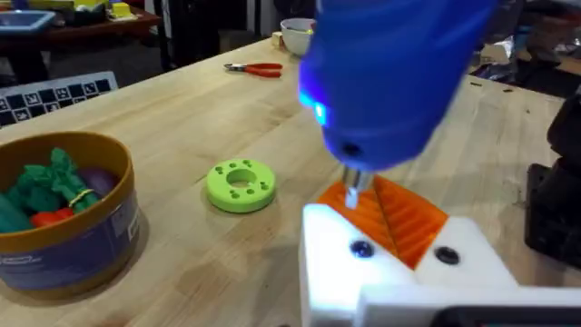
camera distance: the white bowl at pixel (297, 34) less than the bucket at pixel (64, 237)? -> no
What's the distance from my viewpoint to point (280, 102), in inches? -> The camera is 25 inches from point (280, 102).
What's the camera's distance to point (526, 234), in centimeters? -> 40 centimeters, roughly.
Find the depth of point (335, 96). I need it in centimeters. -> Estimated at 9 centimeters.
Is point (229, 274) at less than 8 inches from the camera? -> no
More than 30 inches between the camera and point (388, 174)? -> no
